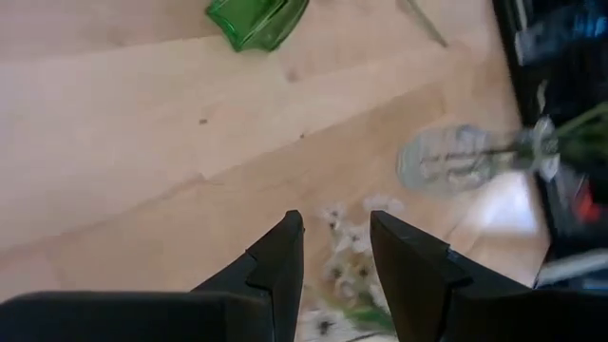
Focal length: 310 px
Prompt: Estimate, in the real 3D scene, the distance from the spot at (358,294) to the spot at (392,248). [cm]
Response: 22.2 cm

Prompt: Estimate, in the real 3D scene, the distance from the spot at (248,232) to the green vase located at (256,21). [cm]
Response: 15.1 cm

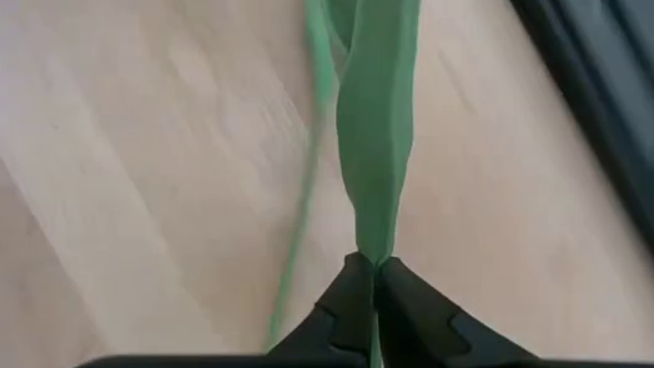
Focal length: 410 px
Prompt: Estimate, in the real 3D scene, the distance from the spot at (624,218) to the spot at (87,14). [cm]
Response: 34.1 cm

Prompt: Estimate, in the real 3D scene, the distance from the spot at (186,177) to the spot at (604,85). [cm]
Response: 25.9 cm

